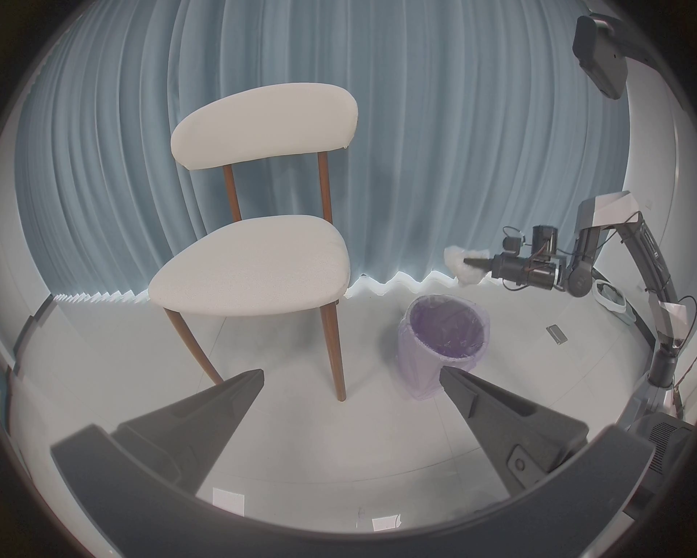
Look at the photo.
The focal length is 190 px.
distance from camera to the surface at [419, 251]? Approx. 93.1 cm.
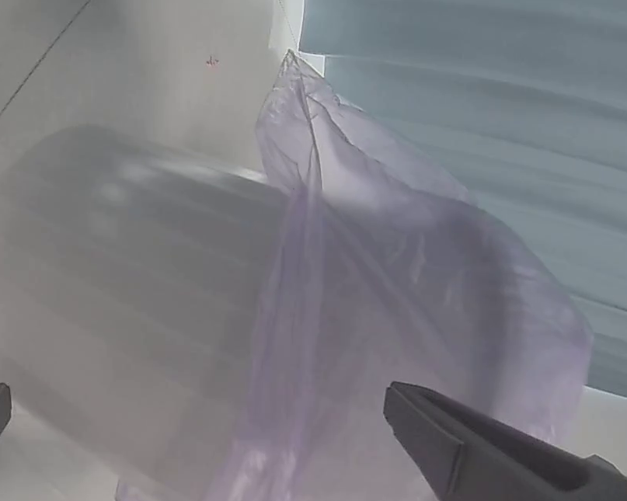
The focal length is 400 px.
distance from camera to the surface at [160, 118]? Approx. 50.8 cm.
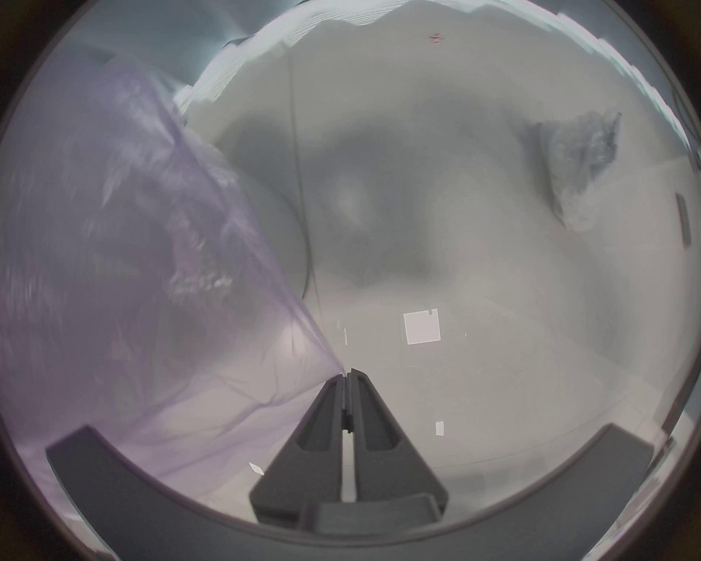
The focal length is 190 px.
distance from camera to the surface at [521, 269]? Approx. 13.9 cm.
